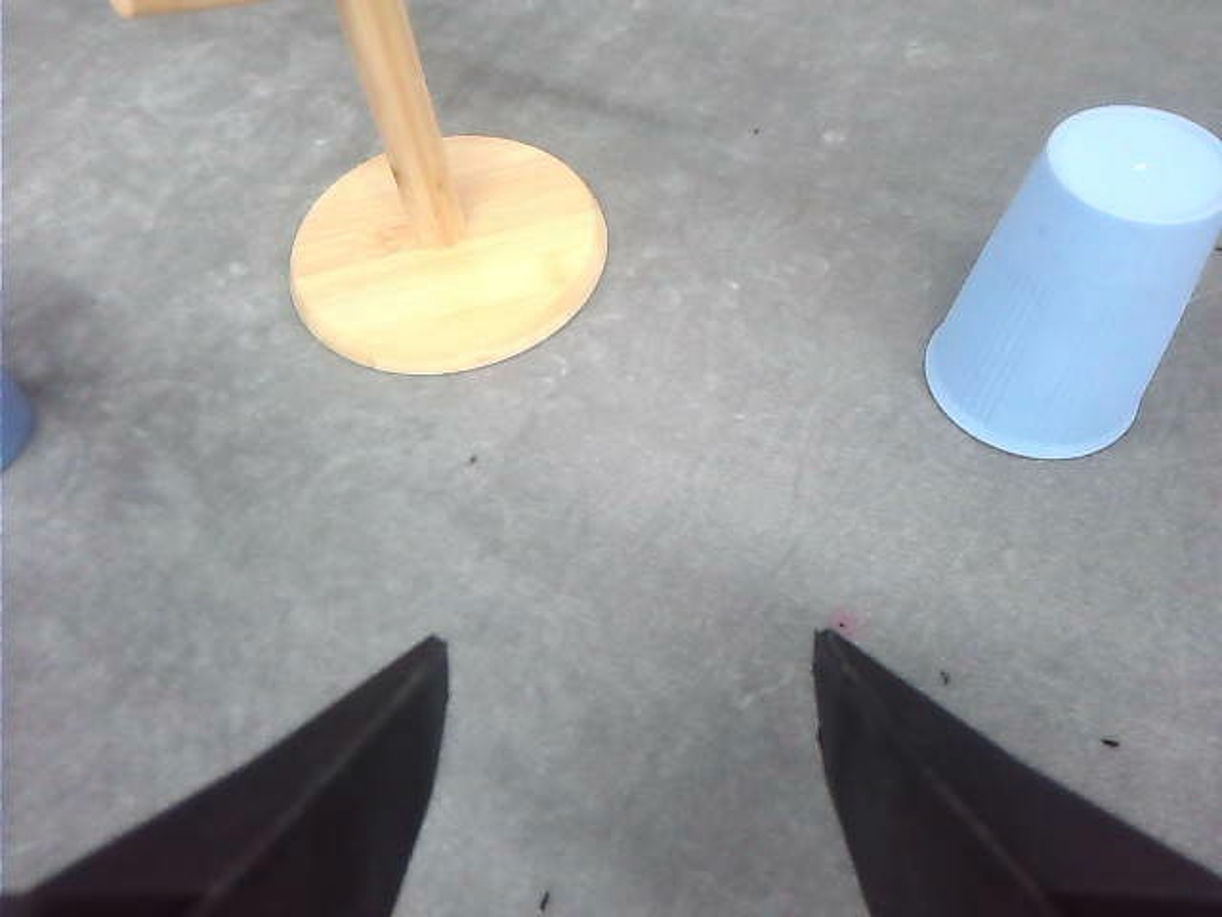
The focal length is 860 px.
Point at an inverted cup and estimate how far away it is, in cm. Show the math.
Pixel: (1070, 287)
Endpoints: (996, 228), (1176, 333)
Apparent size = √((1176 − 996)² + (333 − 228)²) = 208 px
Actual size ≈ 7.0 cm
Distance from the camera = focal length × actual size ÷ apparent size = 860 × 7.0 ÷ 208 = 28.9 cm
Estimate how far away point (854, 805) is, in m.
0.107
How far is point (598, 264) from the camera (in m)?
0.403
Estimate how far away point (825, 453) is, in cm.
34.5
